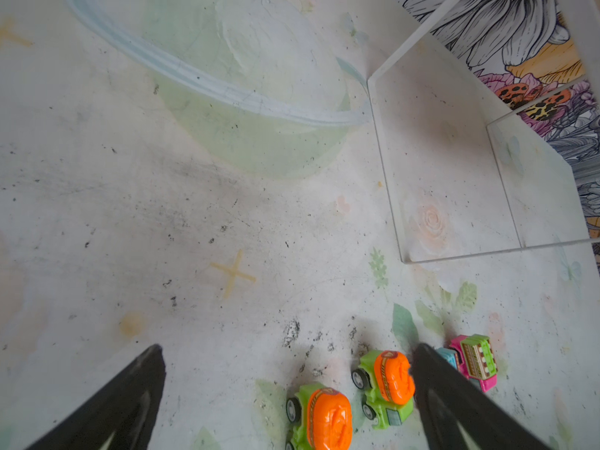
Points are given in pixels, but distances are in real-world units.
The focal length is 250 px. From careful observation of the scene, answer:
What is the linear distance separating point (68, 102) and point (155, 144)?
0.050 metres

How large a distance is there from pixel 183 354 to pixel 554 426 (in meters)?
0.470

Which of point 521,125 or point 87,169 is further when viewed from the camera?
point 521,125

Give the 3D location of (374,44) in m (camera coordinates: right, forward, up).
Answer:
(0.097, 0.326, 0.221)

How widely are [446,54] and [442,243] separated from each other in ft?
1.083

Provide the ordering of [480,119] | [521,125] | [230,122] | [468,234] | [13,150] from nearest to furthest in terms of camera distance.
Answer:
[13,150]
[230,122]
[468,234]
[480,119]
[521,125]

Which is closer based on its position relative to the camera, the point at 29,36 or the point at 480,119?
the point at 29,36

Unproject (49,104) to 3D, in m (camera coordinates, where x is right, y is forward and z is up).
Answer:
(-0.145, 0.138, 0.065)

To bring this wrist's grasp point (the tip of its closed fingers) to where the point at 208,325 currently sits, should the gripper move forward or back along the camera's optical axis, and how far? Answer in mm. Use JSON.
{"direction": "forward", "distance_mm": 63}

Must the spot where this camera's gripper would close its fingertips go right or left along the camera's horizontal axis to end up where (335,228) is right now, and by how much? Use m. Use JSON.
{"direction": "right", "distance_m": 0.036}

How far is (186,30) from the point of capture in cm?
19.2

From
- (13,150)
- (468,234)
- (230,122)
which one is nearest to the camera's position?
(13,150)

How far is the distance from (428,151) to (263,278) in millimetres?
277

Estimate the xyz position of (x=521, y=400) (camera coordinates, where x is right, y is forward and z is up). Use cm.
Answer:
(26.2, 31.8, -19.4)

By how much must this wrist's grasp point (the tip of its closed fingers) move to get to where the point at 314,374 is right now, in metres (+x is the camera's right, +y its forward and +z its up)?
(0.014, 0.093, -0.054)

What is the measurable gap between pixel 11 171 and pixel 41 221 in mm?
29

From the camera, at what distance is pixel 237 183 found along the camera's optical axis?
0.188m

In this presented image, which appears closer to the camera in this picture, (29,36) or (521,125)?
(29,36)

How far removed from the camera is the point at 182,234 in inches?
6.34

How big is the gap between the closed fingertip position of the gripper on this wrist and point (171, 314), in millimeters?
90

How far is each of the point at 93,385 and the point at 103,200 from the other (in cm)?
9.1

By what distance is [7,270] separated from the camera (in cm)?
11.7

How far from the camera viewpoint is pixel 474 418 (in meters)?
0.071

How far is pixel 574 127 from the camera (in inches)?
23.16

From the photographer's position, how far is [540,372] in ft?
1.170

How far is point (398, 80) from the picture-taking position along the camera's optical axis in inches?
13.24

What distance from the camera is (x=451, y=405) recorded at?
0.260 ft
